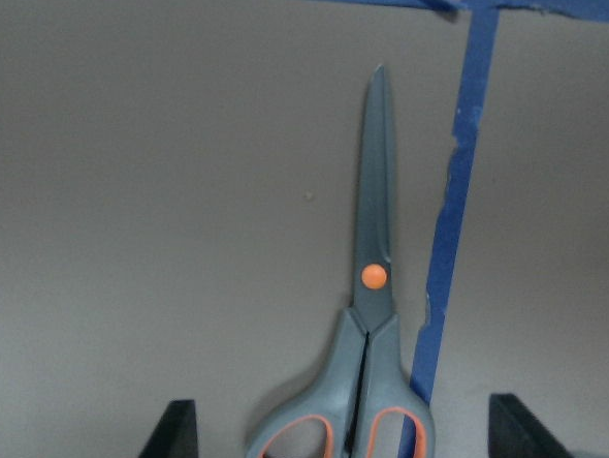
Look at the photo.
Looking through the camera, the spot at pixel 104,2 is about 18.9 centimetres away.
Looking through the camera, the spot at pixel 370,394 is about 20.2 centimetres away.
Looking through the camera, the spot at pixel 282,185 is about 19.6 centimetres away.
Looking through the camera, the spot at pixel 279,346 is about 20.8 centimetres away.
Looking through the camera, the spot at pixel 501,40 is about 18.0 centimetres away.
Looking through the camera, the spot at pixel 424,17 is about 18.1 centimetres away.
